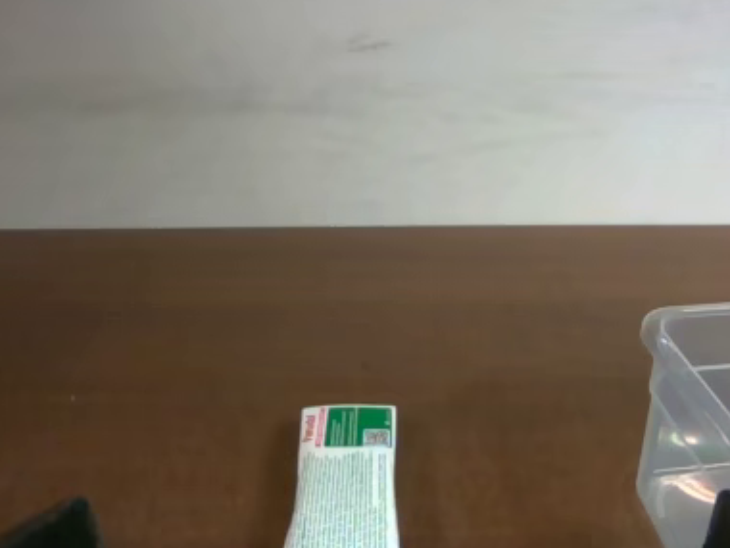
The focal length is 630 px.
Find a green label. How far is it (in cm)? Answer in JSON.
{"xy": [358, 423], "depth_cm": 32.2}
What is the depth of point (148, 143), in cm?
58.4
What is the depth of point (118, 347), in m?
0.443
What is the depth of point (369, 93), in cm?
56.0
